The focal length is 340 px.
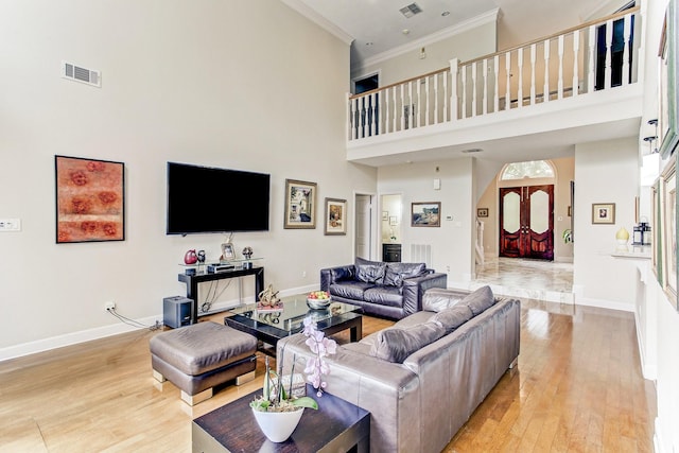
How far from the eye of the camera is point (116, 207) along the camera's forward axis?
392 centimetres

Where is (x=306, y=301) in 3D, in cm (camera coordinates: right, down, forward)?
(-39, 88, 402)

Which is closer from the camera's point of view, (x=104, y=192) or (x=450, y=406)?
(x=450, y=406)

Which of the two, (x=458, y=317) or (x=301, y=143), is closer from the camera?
(x=458, y=317)

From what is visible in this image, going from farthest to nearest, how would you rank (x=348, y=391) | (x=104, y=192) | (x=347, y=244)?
(x=347, y=244) → (x=104, y=192) → (x=348, y=391)

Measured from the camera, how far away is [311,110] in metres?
6.28

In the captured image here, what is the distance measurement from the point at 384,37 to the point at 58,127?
590 centimetres

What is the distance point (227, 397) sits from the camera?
8.43 feet

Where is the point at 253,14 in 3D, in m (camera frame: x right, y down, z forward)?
(-1.32, -3.24, 5.25)

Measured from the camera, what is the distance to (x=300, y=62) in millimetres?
6043

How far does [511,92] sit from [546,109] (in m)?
4.58

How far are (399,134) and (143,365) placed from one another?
5.03 meters

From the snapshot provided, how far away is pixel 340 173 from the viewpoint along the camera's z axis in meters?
6.90

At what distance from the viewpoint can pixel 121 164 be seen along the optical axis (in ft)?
13.0

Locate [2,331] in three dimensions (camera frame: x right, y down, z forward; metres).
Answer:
(-3.20, 1.00, 3.27)

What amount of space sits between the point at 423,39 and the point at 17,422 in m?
8.01

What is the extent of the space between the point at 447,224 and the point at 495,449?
210 inches

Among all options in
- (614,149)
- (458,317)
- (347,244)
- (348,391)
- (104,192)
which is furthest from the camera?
(347,244)

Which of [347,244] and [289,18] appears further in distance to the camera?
[347,244]

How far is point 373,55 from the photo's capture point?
7840 mm

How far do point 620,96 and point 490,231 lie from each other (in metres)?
7.67

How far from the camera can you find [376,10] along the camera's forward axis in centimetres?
602

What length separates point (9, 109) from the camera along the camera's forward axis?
326cm
